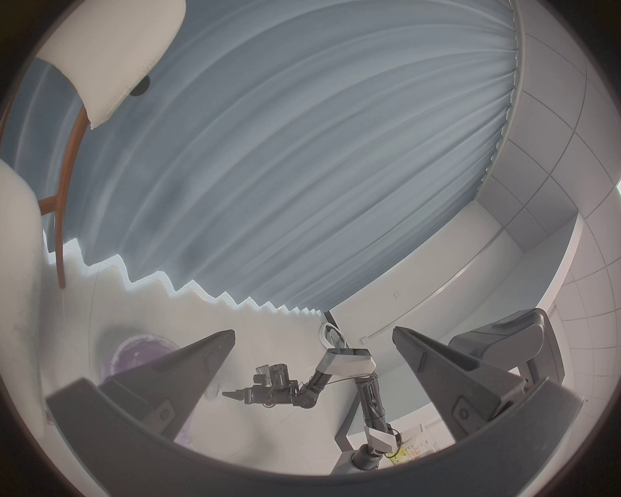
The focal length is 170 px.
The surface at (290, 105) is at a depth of 337 mm.
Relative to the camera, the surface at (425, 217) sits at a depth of 1234 mm.
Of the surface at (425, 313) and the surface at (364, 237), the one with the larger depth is the surface at (425, 313).
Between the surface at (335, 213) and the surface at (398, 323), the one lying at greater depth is the surface at (398, 323).
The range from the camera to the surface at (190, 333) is 607 mm.
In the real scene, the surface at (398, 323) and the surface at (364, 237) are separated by 1422 mm, point to point.
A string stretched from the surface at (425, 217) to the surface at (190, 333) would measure 1766 mm.
